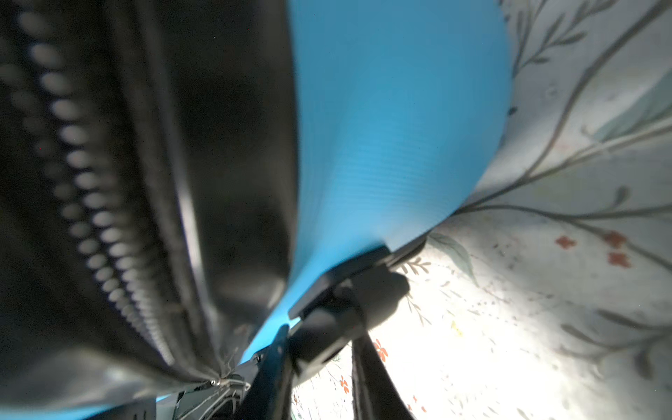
Operator: What's the depth of the spot at pixel (x=531, y=360) in this frame? Answer in cm. Leave out the unit.
Robot: 8.4
Operator: How far do you reckon the spot at pixel (x=530, y=355) is from the spot at pixel (x=520, y=266)? Answer in cm. Leave out the unit.
Robot: 3.1
Operator: Range to the spot at pixel (x=570, y=265)? Answer in cm. Leave out the unit.
Robot: 7.2
